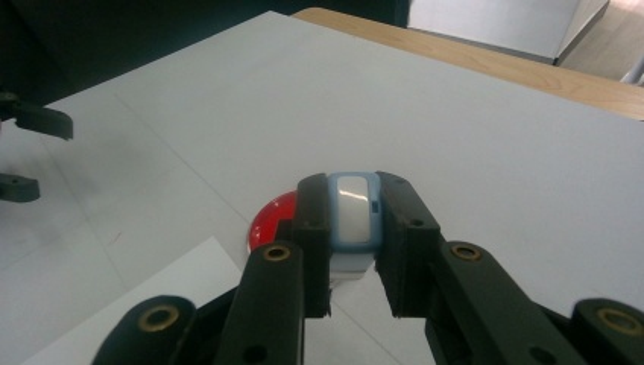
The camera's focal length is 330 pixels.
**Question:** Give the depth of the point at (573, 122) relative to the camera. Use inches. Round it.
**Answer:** approx. 11 in

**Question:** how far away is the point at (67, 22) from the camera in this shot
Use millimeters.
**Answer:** approx. 893 mm

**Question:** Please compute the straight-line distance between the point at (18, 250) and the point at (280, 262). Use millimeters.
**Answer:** approx. 302 mm

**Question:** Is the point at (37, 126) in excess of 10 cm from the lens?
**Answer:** yes

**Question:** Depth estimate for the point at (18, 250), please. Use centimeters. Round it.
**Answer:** approx. 26 cm

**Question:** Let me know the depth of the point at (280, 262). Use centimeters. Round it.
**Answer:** approx. 7 cm

